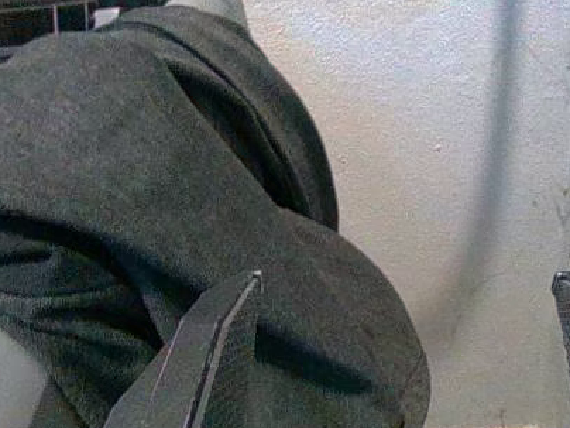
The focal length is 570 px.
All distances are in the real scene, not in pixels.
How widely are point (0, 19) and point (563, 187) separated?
20.77 inches

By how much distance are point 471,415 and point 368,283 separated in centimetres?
63.5

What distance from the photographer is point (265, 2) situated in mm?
544

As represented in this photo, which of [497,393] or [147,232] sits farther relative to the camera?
[497,393]

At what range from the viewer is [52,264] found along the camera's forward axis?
0.15 m

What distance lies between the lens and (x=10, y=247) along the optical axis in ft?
0.49

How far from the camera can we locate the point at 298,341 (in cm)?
17.8

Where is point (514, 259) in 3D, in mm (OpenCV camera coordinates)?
(272, 53, 650)

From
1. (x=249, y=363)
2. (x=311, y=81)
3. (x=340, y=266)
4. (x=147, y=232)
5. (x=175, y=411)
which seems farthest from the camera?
(x=311, y=81)

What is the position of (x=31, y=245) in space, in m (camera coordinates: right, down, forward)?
(-0.063, 0.008, 0.150)

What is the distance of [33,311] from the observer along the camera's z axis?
149 mm

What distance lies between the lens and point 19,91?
0.586 ft

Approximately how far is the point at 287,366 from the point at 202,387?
4.25 inches

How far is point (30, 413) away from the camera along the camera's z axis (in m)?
0.15

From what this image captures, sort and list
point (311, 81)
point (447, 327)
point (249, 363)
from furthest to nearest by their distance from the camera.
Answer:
1. point (447, 327)
2. point (311, 81)
3. point (249, 363)

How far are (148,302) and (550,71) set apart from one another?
510 mm

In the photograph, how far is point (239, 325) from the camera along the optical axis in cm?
9.5

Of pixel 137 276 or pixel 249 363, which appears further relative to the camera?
pixel 137 276

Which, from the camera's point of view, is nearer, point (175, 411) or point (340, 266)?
point (175, 411)

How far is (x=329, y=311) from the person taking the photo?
0.19m

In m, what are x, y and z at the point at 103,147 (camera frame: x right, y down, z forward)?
(-0.050, -0.019, 0.166)

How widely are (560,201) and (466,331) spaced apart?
216mm

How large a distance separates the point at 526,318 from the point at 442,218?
0.19m
